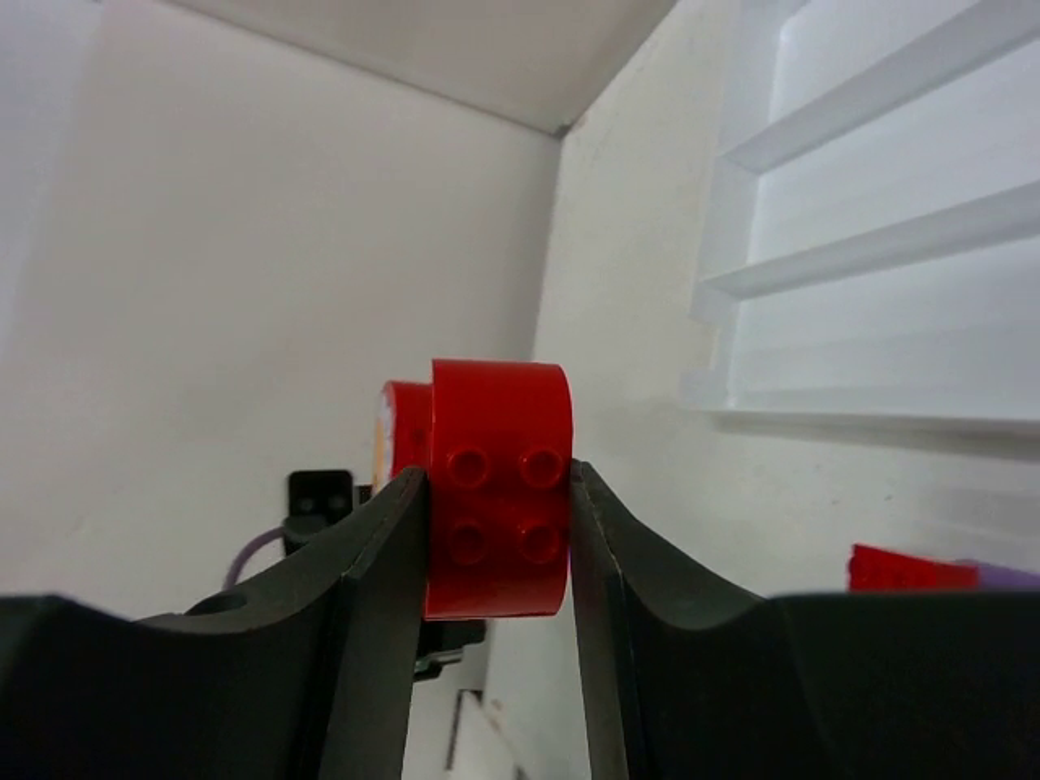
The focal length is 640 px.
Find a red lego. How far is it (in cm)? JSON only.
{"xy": [489, 429], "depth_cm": 13.8}
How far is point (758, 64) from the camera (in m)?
0.400
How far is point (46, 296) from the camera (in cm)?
65.8
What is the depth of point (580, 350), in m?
0.630
